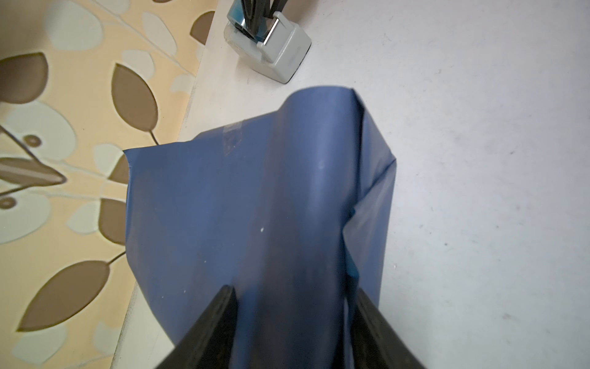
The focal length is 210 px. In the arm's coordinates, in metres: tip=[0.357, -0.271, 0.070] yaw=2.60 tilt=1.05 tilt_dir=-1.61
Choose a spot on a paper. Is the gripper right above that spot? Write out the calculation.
Paper: pixel (255, 208)
Going straight down, the gripper lands at: (292, 302)
Error right in the picture: about -0.010 m
Error up in the picture: about 0.040 m
Picture right, in the arm's axes = (cos(yaw), sin(yaw)) = (cos(2.60), sin(2.60)) = (-0.857, 0.516)
Picture up, in the arm's axes = (-sin(yaw), cos(yaw)) = (-0.516, -0.857)
Move = error right * picture right + error up * picture up = -0.010 * (-0.857, 0.516) + 0.040 * (-0.516, -0.857) = (-0.012, -0.039) m
Target = tip + move = (0.357, -0.271) + (-0.012, -0.039) = (0.345, -0.310) m
Distance to move = sqrt((-0.012)^2 + (-0.039)^2) = 0.041 m
Lined up (within 0.02 m)? 0.041 >= 0.02, so no
